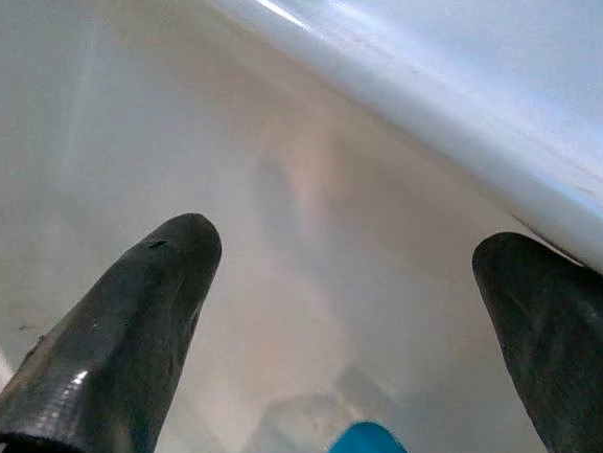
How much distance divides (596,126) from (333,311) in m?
0.100

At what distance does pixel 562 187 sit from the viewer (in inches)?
2.91

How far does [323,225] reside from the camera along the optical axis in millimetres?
155

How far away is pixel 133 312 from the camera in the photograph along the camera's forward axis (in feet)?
0.206

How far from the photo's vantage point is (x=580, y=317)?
6.3 cm

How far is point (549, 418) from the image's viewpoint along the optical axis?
0.071 metres

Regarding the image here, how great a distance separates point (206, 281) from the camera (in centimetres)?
8.8

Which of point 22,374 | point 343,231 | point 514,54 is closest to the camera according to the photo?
point 22,374

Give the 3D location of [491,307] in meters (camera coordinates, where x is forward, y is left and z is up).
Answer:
(0.089, -0.041, -0.017)

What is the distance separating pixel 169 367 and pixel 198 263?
19 mm

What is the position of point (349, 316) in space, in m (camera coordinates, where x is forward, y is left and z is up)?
(0.154, -0.018, -0.033)

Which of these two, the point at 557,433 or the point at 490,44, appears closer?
the point at 557,433

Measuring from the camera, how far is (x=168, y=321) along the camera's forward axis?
73mm

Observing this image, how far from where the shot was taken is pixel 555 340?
0.223 ft

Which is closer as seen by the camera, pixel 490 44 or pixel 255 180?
pixel 490 44

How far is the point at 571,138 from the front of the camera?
0.100m

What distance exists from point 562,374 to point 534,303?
0.040 ft

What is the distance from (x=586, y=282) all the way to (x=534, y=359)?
0.64 inches

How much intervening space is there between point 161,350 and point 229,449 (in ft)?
0.528

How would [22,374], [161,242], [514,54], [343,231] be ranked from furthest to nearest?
[343,231]
[514,54]
[161,242]
[22,374]

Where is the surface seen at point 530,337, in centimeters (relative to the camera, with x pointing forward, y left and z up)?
(7.4, -4.1, -2.0)

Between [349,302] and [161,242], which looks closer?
[161,242]

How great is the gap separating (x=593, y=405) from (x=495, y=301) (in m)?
0.027
